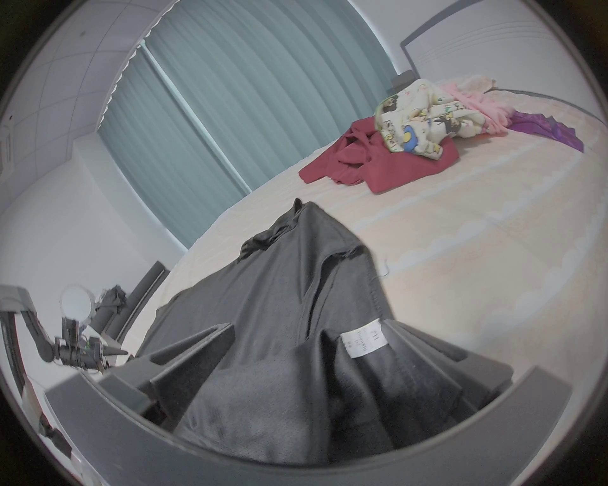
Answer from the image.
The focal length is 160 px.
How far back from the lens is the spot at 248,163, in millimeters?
About 1503 millimeters.

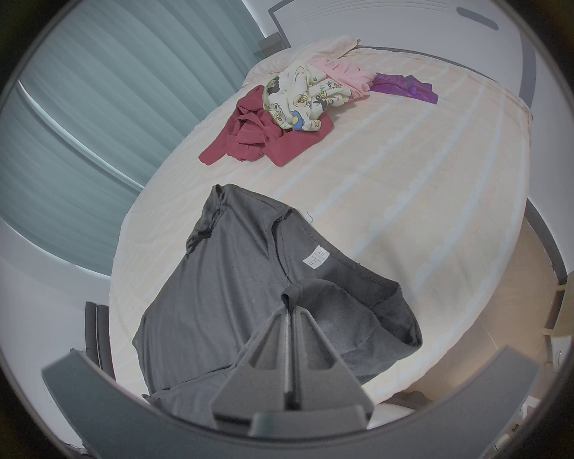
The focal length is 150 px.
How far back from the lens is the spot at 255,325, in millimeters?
About 188 millimeters.

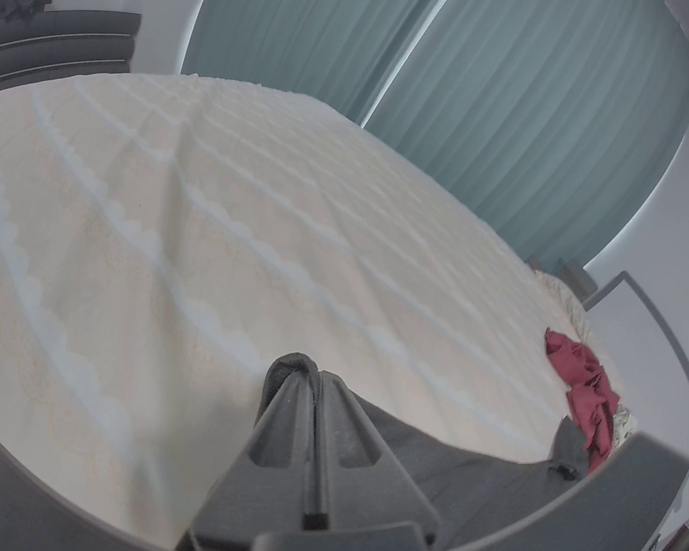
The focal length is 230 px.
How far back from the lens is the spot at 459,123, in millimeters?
About 1105 millimeters.

